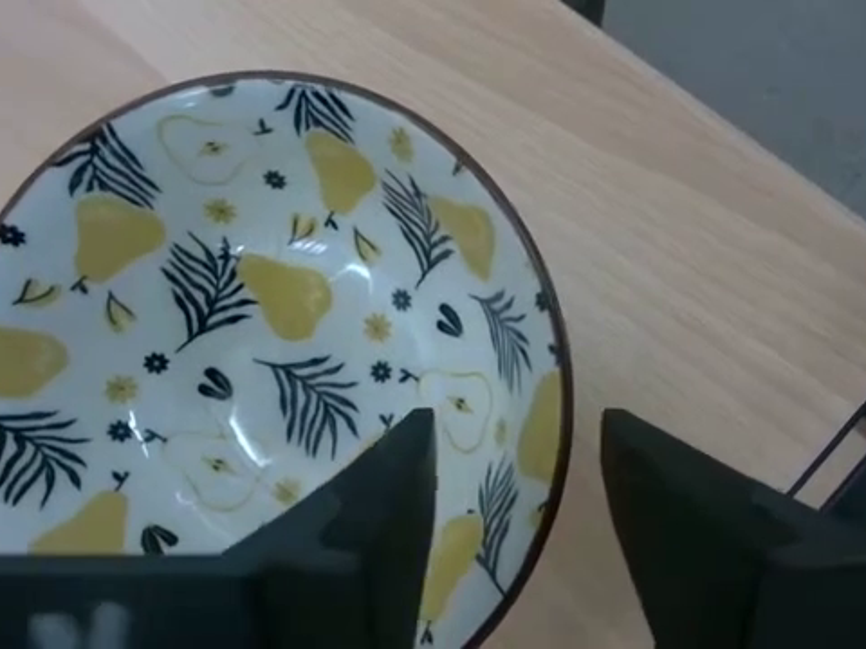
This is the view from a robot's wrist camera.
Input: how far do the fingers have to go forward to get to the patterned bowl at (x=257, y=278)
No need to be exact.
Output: 5 cm
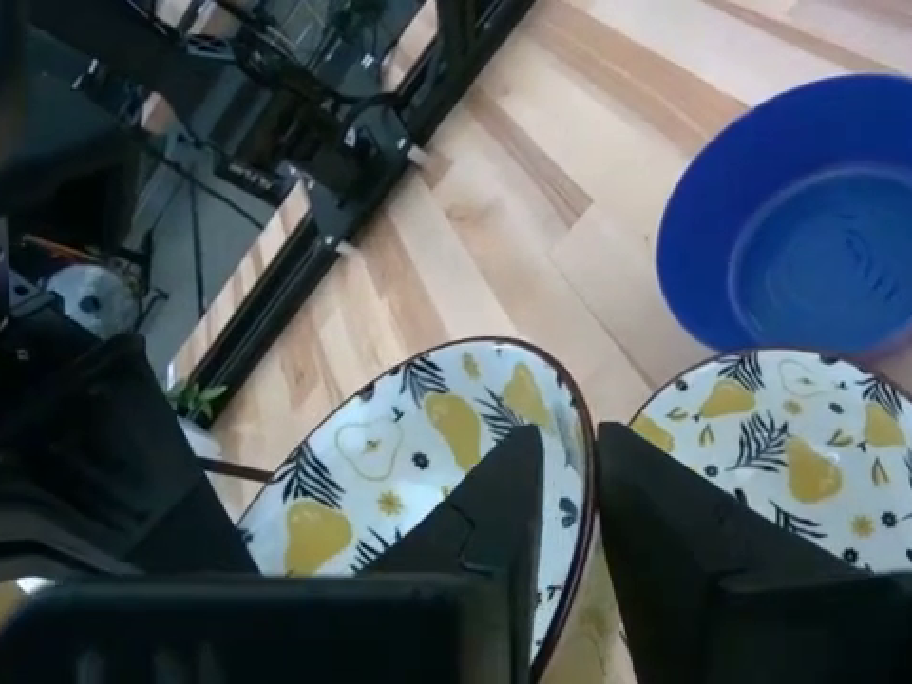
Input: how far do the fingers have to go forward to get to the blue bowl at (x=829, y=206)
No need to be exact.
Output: 18 cm
